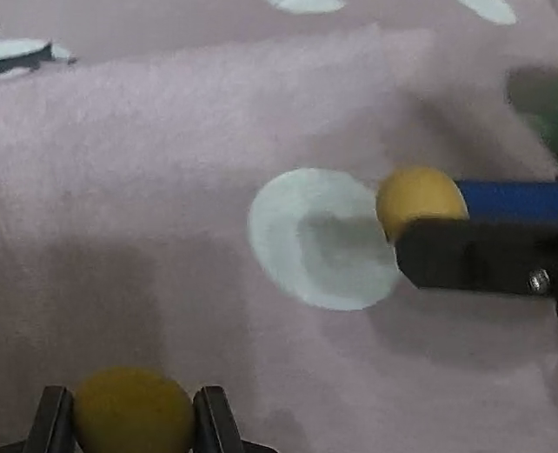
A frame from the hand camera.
Q1. Calculate the distance from the spot at pixel (289, 154) to the spot at pixel (449, 202). Use inches.
A1. 4.6 inches.

Q2. How far does the spot at pixel (367, 57) lie from the point of view of this shot? Use inches.
A2. 11.0 inches.

Q3. Find the depth of the spot at pixel (449, 202). Use inches.
A3. 5.6 inches.

Q4. please estimate depth for the spot at pixel (457, 158)
Use inches.
A4. 10.3 inches.

Q5. How far from the spot at pixel (457, 158) is the spot at pixel (367, 57)? Use inches.
A5. 2.8 inches.

Q6. Depth of the spot at pixel (289, 154) from the viewer? Use inches.
A6. 9.8 inches.

Q7. Which is the far one, the spot at pixel (262, 17) or the spot at pixel (123, 358)?
A7. The spot at pixel (262, 17).

